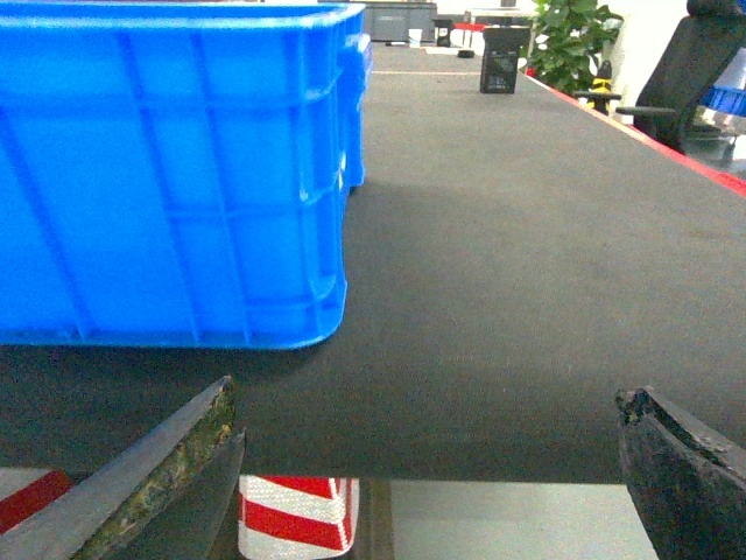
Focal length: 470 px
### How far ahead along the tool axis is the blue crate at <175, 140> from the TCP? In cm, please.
13.5 centimetres

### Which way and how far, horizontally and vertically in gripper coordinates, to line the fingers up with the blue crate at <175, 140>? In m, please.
0.103 metres to the left / 0.024 metres up

